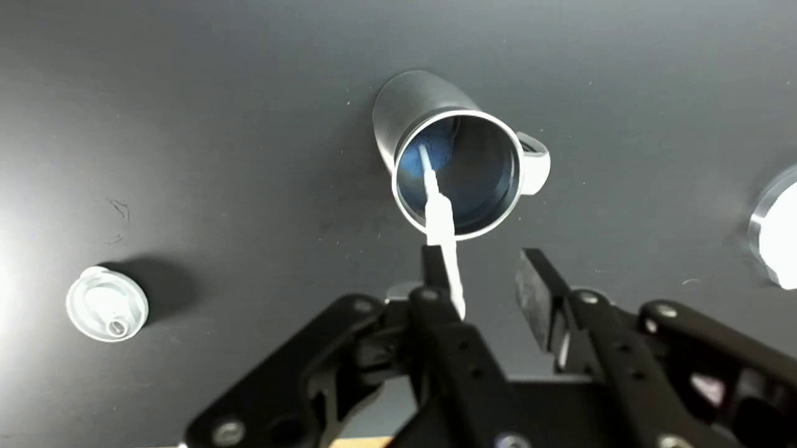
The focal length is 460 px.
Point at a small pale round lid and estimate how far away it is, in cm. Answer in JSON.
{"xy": [106, 299], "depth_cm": 53.9}
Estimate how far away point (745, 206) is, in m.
0.59
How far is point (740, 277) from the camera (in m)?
0.63
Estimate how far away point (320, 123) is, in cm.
49.7
